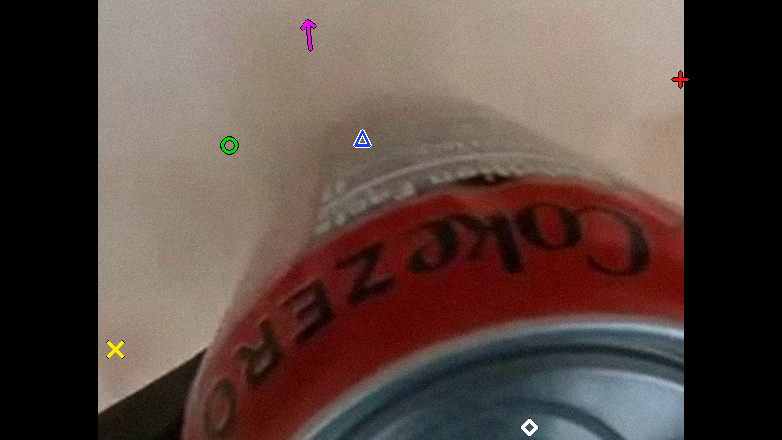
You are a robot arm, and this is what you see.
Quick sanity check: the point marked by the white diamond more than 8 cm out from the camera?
no
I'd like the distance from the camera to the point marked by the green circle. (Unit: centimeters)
about 17 cm
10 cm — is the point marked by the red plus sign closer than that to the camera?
no
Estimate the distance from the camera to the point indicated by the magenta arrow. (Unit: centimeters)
about 16 cm
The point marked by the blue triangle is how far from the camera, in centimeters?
about 17 cm
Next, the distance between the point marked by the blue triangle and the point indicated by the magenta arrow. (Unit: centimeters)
about 3 cm
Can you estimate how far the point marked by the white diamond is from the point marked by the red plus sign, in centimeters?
about 14 cm
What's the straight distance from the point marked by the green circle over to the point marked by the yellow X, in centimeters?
about 5 cm
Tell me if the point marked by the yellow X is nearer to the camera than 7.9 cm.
no
